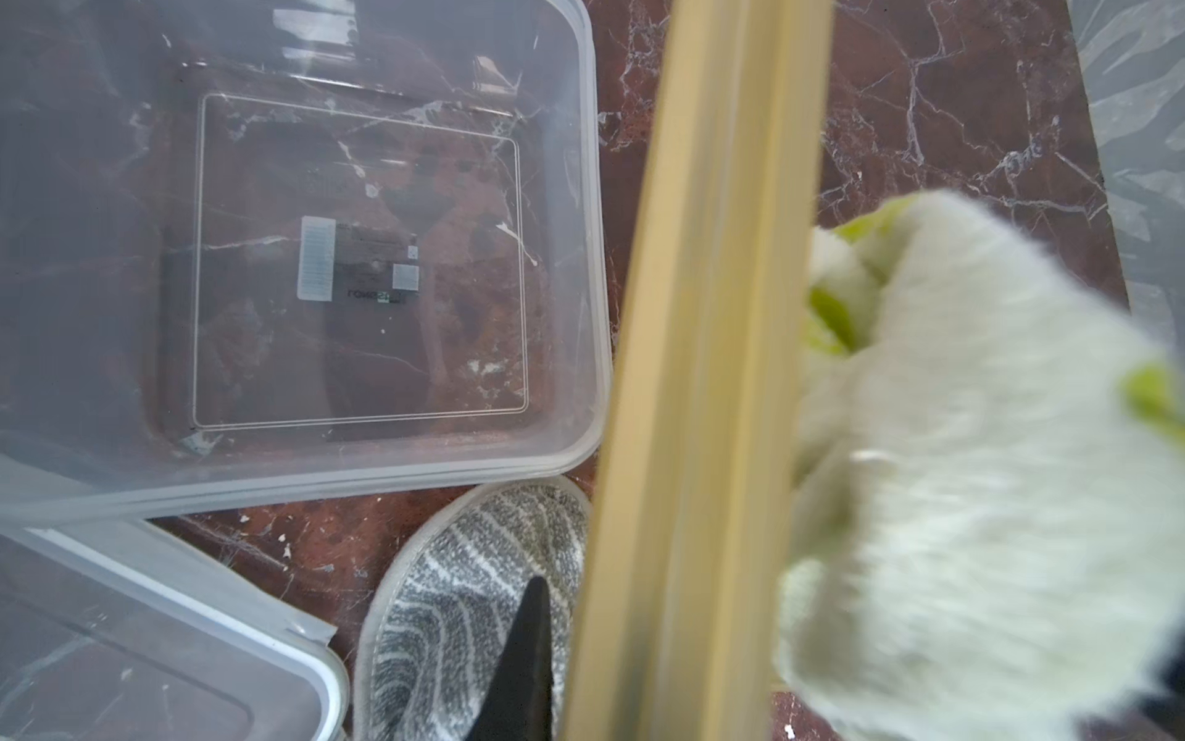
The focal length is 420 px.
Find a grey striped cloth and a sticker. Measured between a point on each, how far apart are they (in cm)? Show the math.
Grey striped cloth: pixel (512, 531), depth ≈ 17.4 cm
Sticker: pixel (318, 230), depth ≈ 18.4 cm
Difference across the image ≈ 15.0 cm
Depth difference = 18.4 - 17.4 = 1.0 cm
Distance = √(difference across the image² + depth difference²) = √(15.0² + 1.0²) = 15.0 cm
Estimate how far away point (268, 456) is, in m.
0.170
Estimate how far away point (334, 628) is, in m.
0.166
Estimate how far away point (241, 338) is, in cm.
17.1
